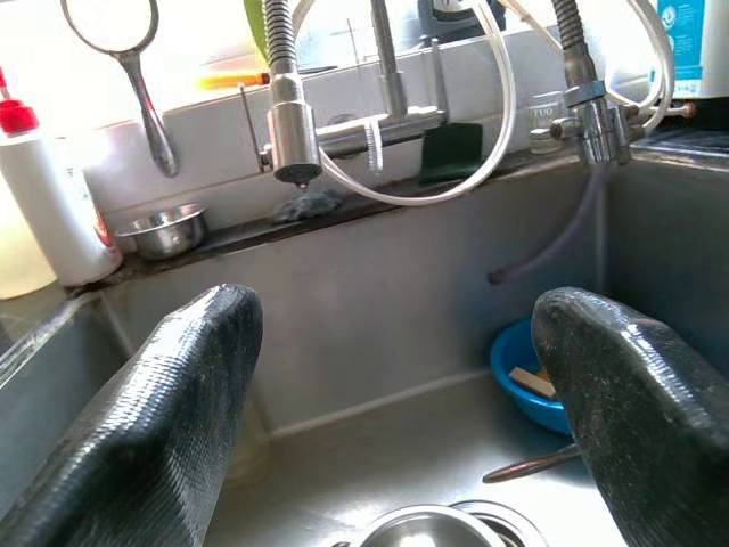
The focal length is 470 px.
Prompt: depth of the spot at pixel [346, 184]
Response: Roughly 41.5 cm

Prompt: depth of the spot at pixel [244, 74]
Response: Roughly 47.7 cm

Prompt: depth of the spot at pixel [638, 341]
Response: Roughly 6.8 cm

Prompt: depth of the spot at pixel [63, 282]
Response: Roughly 40.4 cm

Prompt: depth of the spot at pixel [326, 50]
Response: Roughly 46.9 cm

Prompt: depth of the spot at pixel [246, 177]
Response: Roughly 47.5 cm

